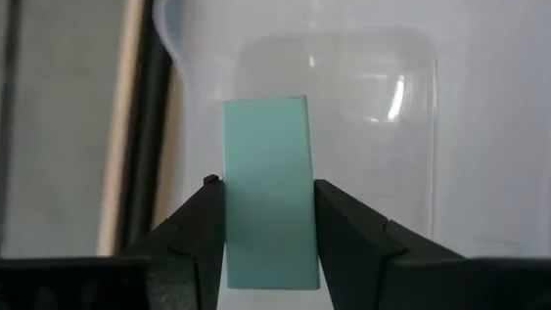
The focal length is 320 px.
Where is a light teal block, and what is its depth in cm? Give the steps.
Location: (267, 154)
Edges: (266, 99), (273, 290)
Apparent span = √((273 - 266)² + (290 - 99)²) = 191 px
Physical span ≈ 5.9 cm
Distance from the camera = focal length × physical span / apparent span = 320 × 5.9 / 191 = 9.9 cm
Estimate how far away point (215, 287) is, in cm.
8.3
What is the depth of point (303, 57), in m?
0.198
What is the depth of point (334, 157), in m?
0.194
